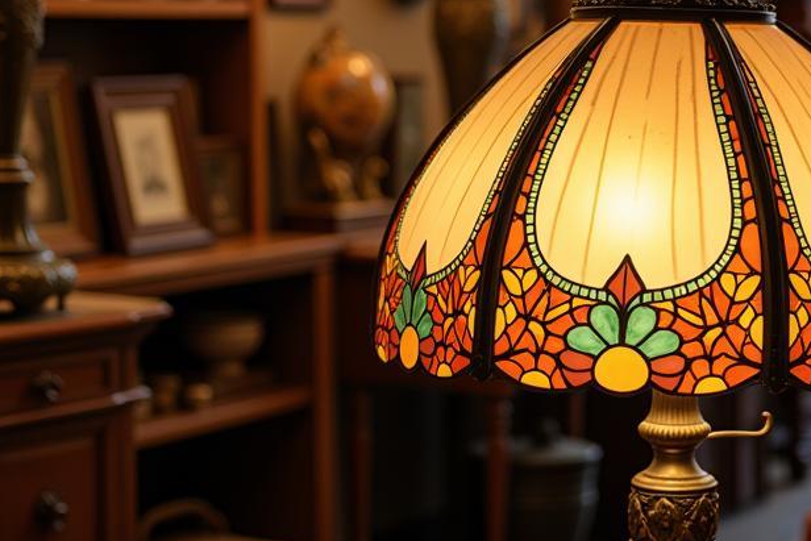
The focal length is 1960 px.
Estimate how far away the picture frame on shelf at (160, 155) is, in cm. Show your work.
Edges: (137, 77), (162, 252)
Real span ≈ 37.4 cm
Span in pixels = √((162 - 137)² + (252 - 77)²) = 177 px
Distance = focal length × real span / span in pixels = 1960 × 37.4 / 177 = 414.1 cm
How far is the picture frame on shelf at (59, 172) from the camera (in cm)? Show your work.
Edges: (40, 64), (69, 257)
Real span ≈ 39.3 cm
Span in pixels = √((69 - 40)² + (257 - 64)²) = 195 px
Distance = focal length × real span / span in pixels = 1960 × 39.3 / 195 = 395.0 cm
